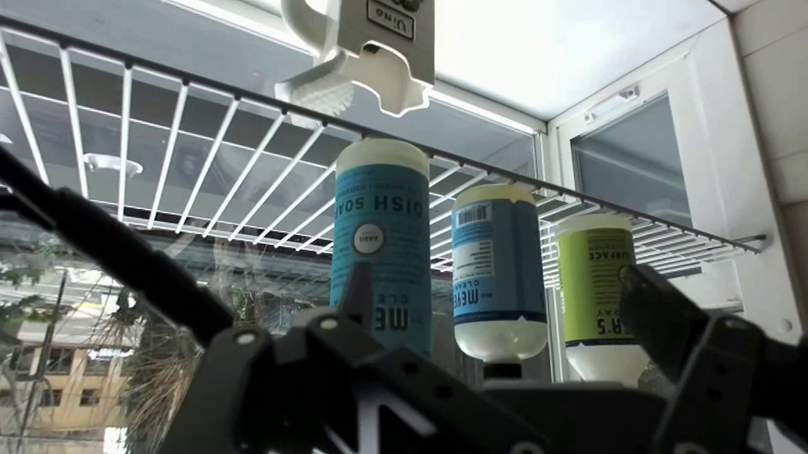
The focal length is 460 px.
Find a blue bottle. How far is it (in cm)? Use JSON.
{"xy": [499, 252], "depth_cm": 32.7}
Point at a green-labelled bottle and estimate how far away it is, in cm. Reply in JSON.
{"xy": [596, 278], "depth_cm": 39.5}
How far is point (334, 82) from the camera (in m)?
0.444
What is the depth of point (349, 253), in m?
0.266
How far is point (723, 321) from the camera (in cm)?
11.7
